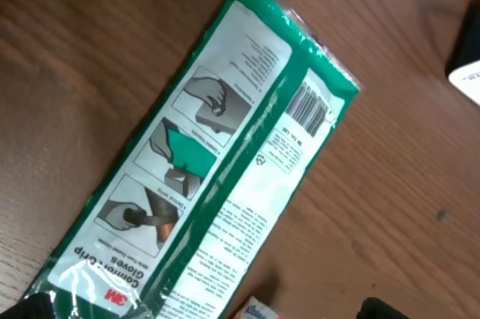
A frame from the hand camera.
- Which way would you flick the barcode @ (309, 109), left or right from the camera's view, to shrink its gap to the green pack?
- left
- Suppose a calibration error shifted a marker from the barcode to the green pack. In which direction is the shift, left or right?
- left
- Scanning this photo from bottom to top, which do you reach first, the green pack or the barcode?
- the green pack
